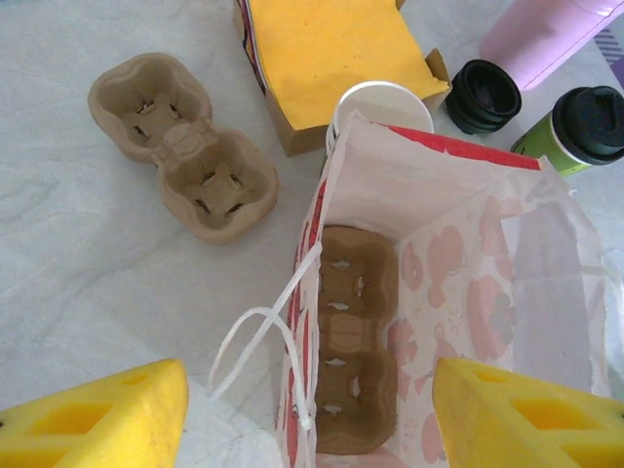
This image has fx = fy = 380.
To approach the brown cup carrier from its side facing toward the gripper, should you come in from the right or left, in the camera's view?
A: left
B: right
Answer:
A: left
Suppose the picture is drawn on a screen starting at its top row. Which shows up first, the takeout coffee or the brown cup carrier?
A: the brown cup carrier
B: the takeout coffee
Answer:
B: the takeout coffee
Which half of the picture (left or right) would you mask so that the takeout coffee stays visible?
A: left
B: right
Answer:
A: left
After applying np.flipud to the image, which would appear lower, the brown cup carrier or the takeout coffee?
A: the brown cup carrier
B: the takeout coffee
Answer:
B: the takeout coffee
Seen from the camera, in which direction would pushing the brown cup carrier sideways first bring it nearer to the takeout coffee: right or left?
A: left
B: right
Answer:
B: right
